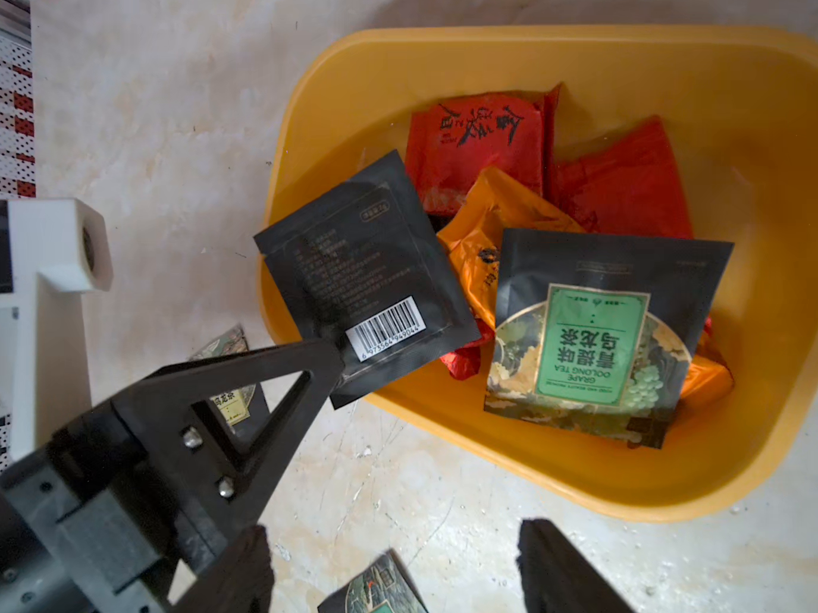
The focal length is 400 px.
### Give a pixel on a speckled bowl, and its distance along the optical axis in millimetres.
No speckled bowl in view, so I can't say.

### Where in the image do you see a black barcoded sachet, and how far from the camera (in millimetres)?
(x=360, y=284), 193 mm

